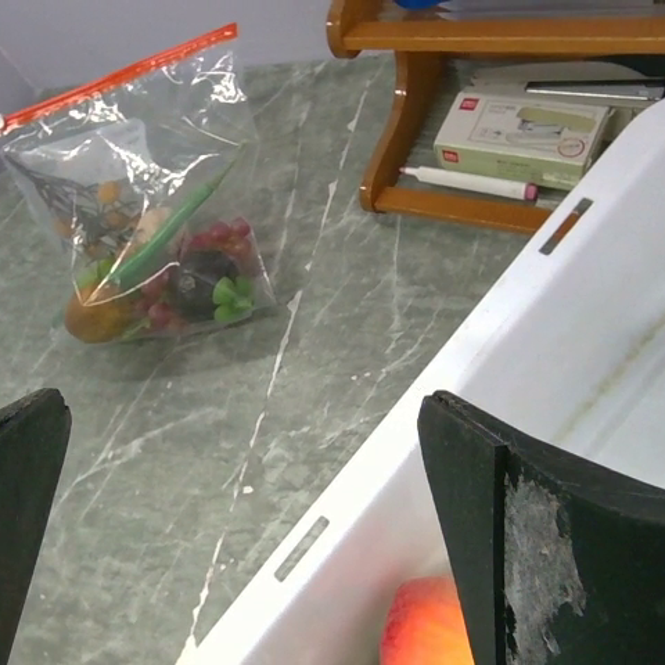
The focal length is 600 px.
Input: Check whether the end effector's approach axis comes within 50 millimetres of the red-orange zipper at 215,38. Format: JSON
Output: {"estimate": false}
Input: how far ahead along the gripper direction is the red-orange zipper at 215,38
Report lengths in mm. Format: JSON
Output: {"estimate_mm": 412}
